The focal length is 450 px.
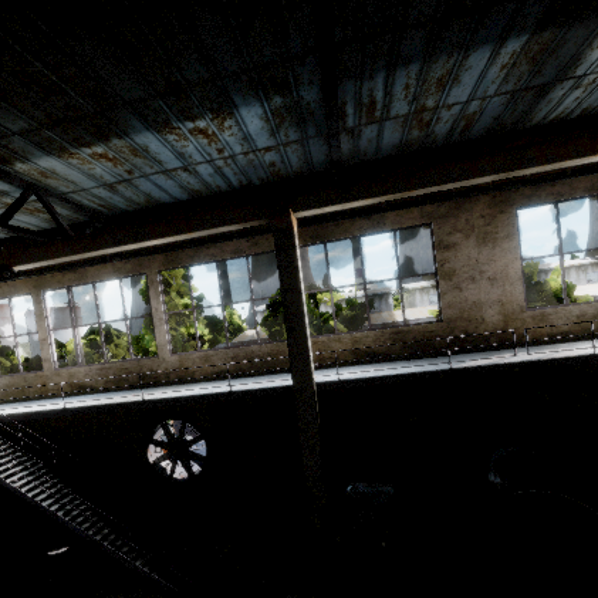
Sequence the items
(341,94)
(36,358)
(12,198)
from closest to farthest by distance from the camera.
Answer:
(341,94), (12,198), (36,358)

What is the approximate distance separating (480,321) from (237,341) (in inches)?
956

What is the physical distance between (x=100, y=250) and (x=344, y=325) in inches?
735

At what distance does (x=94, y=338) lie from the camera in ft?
235

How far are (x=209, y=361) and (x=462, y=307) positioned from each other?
23.4ft

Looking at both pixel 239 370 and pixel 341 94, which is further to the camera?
pixel 239 370

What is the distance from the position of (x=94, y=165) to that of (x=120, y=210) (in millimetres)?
3455

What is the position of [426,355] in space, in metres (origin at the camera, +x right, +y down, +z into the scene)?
(3.36, 1.60, 12.69)

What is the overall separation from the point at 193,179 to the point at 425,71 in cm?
592

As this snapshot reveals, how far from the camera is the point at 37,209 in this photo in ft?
40.0

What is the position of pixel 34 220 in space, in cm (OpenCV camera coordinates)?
(-791, -232, 1305)

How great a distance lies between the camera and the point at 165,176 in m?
11.6

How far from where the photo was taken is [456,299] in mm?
12685

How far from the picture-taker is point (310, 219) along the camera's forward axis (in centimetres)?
1306

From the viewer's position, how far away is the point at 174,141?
385 inches

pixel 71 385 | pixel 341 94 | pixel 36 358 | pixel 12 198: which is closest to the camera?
pixel 341 94

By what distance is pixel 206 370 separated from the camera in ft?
43.6

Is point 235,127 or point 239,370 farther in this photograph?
point 239,370

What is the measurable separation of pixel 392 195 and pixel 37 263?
8498mm

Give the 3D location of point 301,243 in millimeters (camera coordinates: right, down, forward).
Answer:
(-2, -1483, 13145)

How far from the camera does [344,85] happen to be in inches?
352

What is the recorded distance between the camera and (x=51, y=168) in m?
9.90
